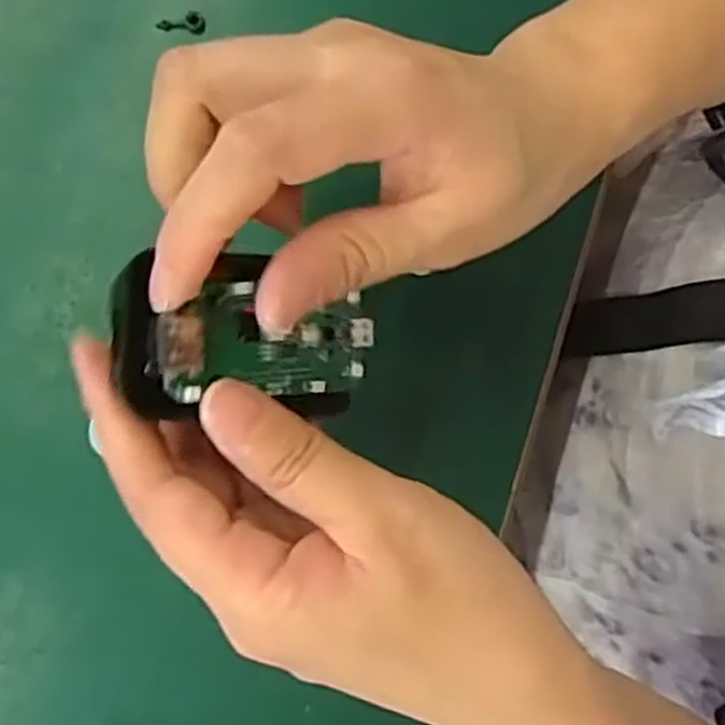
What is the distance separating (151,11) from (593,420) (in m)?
0.239

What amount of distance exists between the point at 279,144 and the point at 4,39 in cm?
17.9

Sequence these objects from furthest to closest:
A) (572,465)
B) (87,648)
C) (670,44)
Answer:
(572,465), (87,648), (670,44)

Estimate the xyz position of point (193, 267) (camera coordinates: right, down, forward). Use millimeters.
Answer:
(-39, -23, 196)

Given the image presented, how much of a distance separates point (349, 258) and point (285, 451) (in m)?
0.050

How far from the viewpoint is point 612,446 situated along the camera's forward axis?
34.4 cm

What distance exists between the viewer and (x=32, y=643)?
299 millimetres

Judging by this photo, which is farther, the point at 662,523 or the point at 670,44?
the point at 662,523

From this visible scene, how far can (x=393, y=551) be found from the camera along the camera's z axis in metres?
0.206

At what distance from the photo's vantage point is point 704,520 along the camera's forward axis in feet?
1.043

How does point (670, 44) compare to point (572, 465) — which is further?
point (572, 465)

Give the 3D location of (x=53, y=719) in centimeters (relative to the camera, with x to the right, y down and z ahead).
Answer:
(-10.1, 11.4, 29.4)

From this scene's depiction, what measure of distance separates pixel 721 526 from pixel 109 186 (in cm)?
25.2

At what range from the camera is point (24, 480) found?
0.305m

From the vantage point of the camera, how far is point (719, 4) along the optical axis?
24.4cm

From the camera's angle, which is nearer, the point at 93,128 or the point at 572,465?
the point at 93,128

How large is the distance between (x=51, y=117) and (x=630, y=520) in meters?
0.266

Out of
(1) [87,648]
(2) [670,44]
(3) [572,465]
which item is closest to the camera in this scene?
(2) [670,44]

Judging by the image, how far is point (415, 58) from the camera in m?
0.199

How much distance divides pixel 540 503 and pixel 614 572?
0.130 feet

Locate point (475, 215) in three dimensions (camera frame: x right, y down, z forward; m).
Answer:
(0.029, -0.038, 0.214)

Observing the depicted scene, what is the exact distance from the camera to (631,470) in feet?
1.103

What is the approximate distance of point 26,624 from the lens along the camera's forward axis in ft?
0.985
